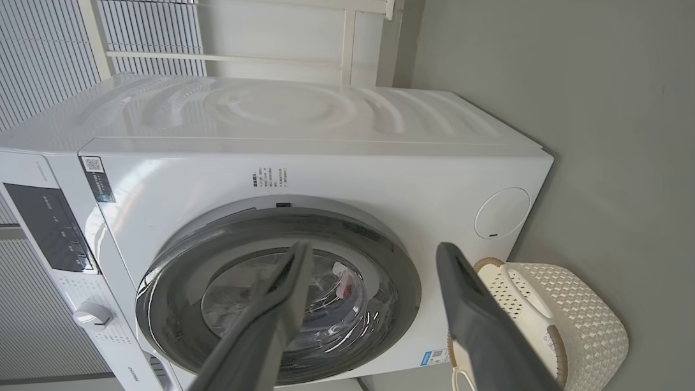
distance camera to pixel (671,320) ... 35.1 cm.
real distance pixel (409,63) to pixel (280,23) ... 52.8 cm.
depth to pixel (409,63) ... 119.3 cm.
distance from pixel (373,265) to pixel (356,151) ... 18.6 cm.
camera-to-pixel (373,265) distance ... 51.0 cm.
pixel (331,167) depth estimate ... 45.8 cm.
